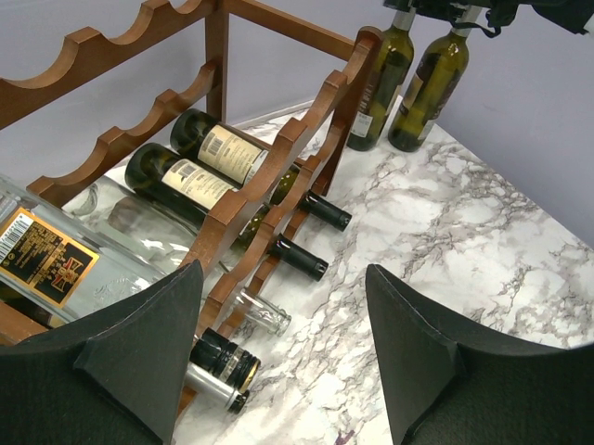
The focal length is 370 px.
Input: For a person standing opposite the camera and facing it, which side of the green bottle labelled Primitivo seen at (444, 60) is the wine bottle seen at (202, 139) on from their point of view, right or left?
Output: right
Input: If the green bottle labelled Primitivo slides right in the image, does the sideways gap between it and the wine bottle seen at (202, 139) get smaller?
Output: no
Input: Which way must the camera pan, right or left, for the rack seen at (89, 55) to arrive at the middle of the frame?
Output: left
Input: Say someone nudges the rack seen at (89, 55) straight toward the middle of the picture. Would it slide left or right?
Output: right
